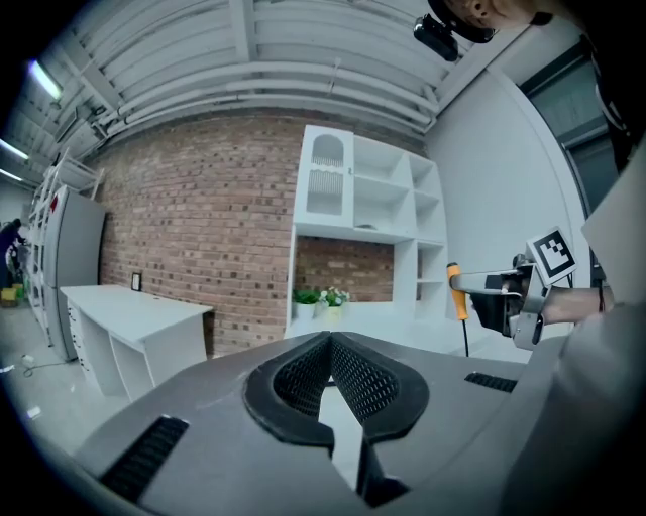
<question>How far into the scene is point (421, 249), counting from the camera? Give it in meters. Answer in JSON.</question>
<answer>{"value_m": 1.049}</answer>
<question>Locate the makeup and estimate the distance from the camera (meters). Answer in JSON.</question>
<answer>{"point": null, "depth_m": null}</answer>
<question>How far into the scene is point (406, 149), counting from the camera? Give it in meters. Answer in JSON.</question>
<answer>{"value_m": 1.266}</answer>
<question>So how far is the screwdriver near (455, 293) from point (185, 225)? Give it in meters. Answer in JSON.</question>
<answer>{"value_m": 1.443}</answer>
